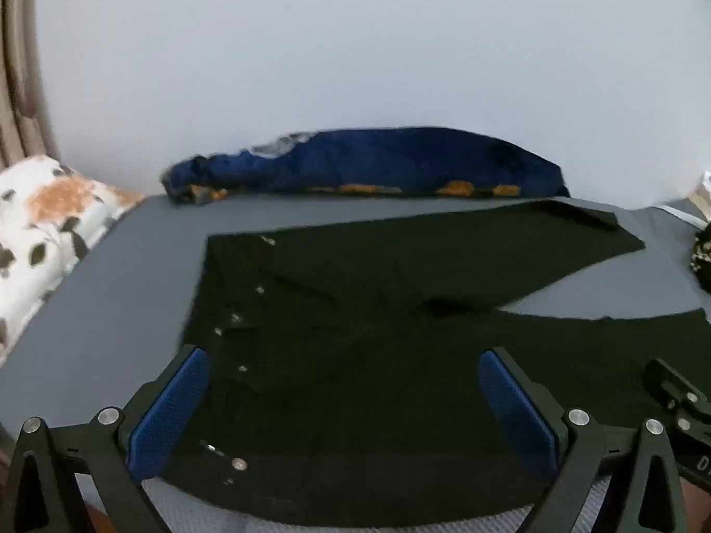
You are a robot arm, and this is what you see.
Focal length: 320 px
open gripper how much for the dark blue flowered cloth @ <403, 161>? I'd put it at 11.8 cm.
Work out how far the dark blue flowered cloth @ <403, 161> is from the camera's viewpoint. Approximately 53.1 cm.
